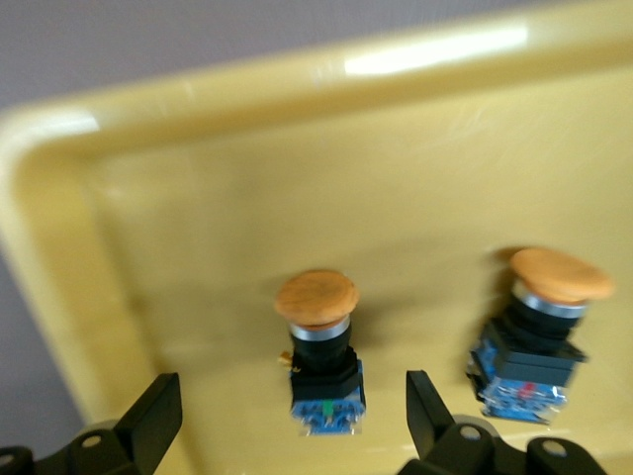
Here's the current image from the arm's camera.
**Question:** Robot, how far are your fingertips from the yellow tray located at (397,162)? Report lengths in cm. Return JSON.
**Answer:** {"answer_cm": 10.6}

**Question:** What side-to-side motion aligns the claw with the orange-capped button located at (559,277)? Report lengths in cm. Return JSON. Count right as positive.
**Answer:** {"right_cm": 11.4}

